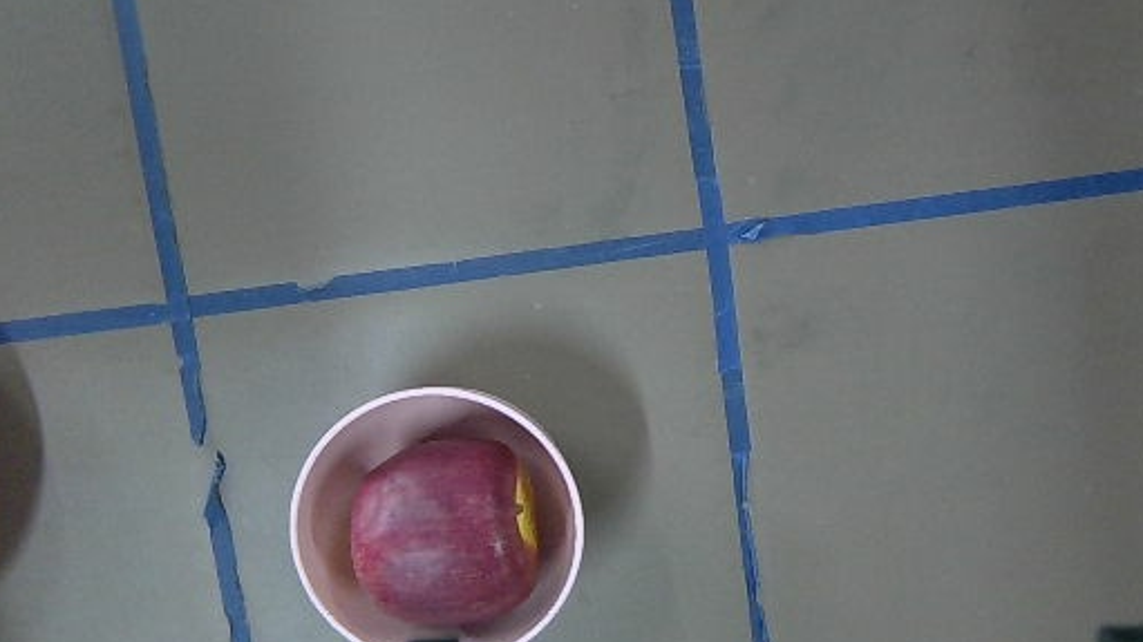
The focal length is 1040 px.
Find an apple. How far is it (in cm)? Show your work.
Location: (446, 535)
Endpoints: (444, 439), (444, 627)
Size in pixels = 627 − 439 = 188 px
Real size ≈ 7.9 cm
Depth = focal length × real size ÷ size in pixels = 1040 × 7.9 ÷ 188 = 43.7 cm
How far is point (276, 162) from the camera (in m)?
0.461
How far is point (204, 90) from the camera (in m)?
0.456
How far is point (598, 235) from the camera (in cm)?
46.8
